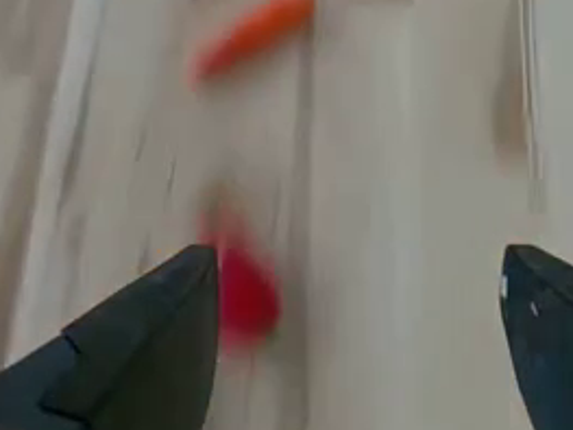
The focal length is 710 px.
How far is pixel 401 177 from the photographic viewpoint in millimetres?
258

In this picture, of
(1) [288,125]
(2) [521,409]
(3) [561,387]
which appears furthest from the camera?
(1) [288,125]

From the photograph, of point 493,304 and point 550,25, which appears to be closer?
point 493,304

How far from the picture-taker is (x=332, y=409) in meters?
0.237

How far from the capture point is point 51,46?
263 millimetres

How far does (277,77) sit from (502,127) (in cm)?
8.8

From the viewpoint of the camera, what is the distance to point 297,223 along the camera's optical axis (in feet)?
0.825

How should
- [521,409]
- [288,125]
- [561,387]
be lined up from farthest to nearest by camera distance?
[288,125], [521,409], [561,387]

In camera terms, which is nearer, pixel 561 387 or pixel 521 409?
pixel 561 387

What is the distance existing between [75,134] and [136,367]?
0.656 feet

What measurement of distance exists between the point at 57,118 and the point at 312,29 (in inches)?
4.00

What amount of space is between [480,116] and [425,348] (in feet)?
0.294

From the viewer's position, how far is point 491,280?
0.821 feet

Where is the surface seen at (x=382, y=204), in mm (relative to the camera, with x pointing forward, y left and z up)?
(255, -35, 4)

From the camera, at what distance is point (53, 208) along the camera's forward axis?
0.815 ft

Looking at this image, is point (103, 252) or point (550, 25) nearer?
point (103, 252)

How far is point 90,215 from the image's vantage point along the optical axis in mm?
248

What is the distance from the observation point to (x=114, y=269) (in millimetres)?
244

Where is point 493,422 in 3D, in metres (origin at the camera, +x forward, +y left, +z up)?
(0.239, -0.069, -0.068)

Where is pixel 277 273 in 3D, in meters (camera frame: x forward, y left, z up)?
(0.247, 0.003, -0.020)

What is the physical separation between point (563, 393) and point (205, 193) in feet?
0.589

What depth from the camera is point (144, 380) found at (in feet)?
0.237

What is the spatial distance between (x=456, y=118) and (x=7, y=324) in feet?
0.572
